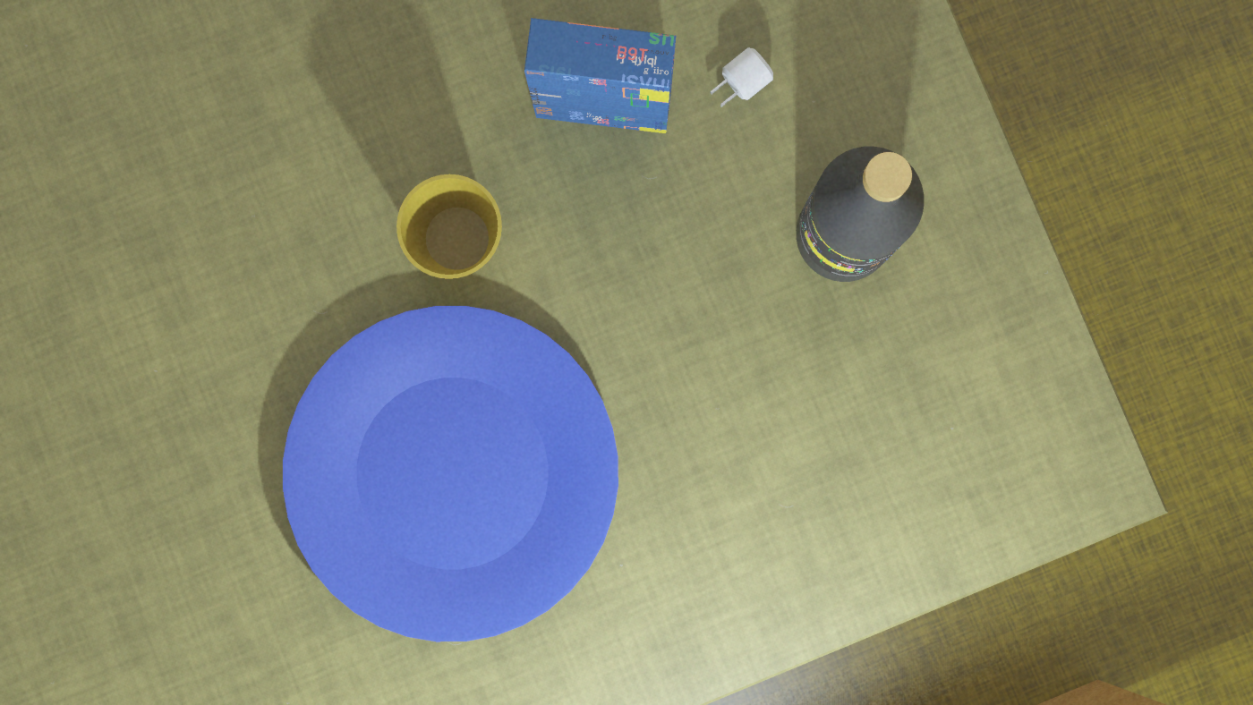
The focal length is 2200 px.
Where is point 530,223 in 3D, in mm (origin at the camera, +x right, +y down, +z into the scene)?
(-75, -101, 1723)

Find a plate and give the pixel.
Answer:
[450, 473]

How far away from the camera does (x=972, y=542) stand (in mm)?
1704

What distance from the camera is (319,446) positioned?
5.569 ft

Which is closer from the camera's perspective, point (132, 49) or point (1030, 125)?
point (132, 49)

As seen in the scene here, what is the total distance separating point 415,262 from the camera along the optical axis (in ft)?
5.39

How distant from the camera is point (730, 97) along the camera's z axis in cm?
171.2

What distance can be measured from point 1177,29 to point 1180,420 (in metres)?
0.43

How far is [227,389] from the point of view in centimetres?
171.4

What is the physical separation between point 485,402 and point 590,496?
0.11 metres

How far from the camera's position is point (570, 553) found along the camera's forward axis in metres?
1.69

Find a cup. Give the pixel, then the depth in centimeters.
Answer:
(448, 226), 171.9 centimeters

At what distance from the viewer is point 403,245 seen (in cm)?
164.4

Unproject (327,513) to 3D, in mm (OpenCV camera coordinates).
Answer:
(-230, 124, 1695)

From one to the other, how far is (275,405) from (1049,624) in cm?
101.8

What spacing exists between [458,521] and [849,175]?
42.9 centimetres

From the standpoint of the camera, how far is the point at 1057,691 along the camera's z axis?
2.37 meters

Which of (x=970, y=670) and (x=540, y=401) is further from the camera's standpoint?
(x=970, y=670)
